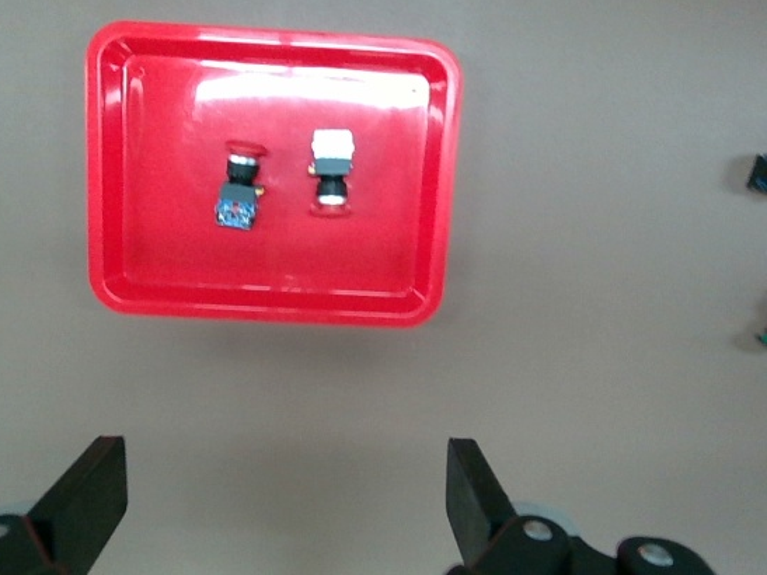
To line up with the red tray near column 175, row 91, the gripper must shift left.
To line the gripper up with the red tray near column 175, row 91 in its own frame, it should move 0.13 meters to the left and 0.17 meters up.
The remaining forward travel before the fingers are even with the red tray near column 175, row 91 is 0.35 meters.
